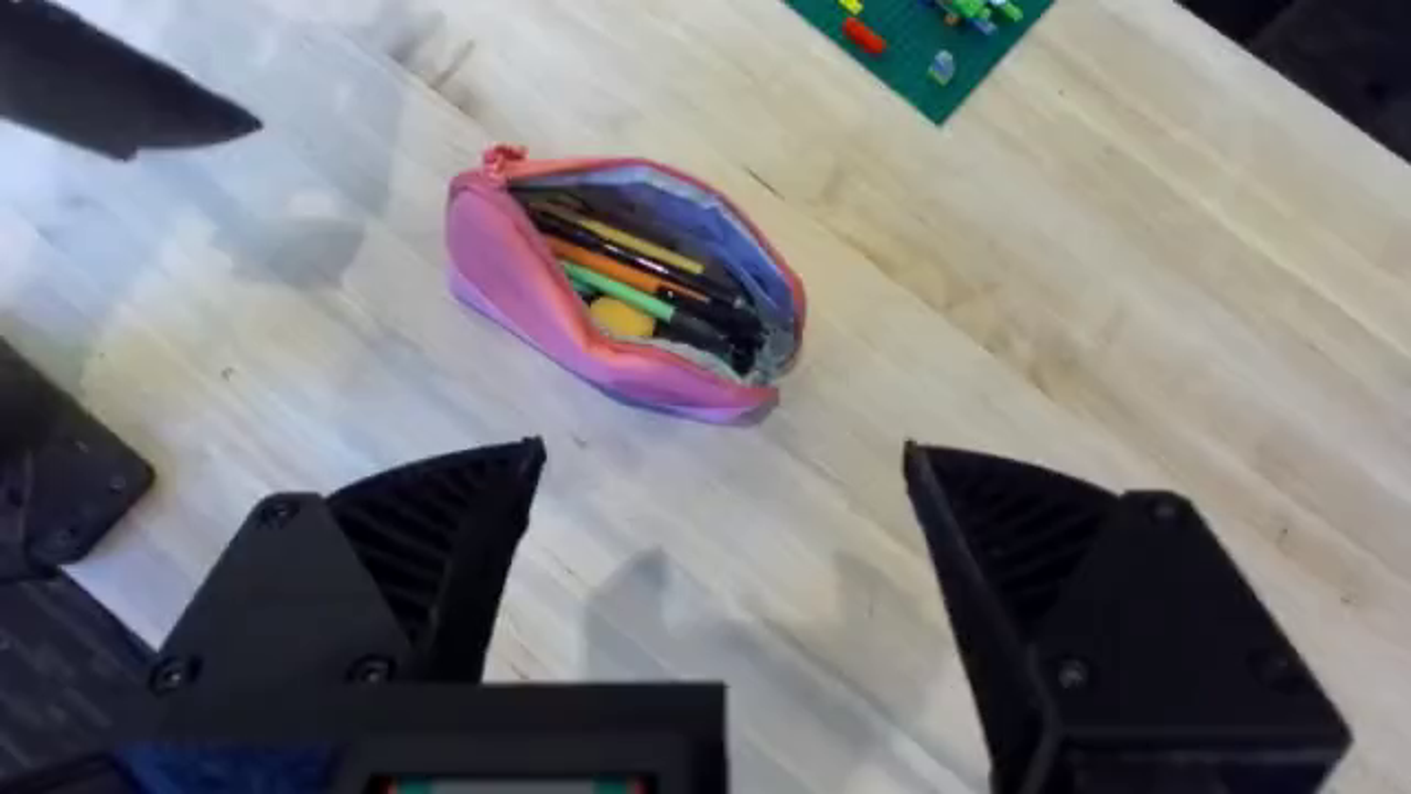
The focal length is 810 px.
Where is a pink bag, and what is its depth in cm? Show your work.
Pixel: (658, 373)
Endpoints: (453, 186), (794, 357)
Span in the image = √((794 − 453)² + (357 − 186)²) = 381 px
Real span ≈ 21.4 cm
Distance from the camera = focal length × real span ÷ span in the image = 810 × 21.4 ÷ 381 = 45.5 cm
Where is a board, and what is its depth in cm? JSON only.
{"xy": [905, 62], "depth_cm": 56.7}
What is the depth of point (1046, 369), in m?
0.53
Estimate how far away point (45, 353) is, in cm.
48.2
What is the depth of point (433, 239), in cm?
51.6
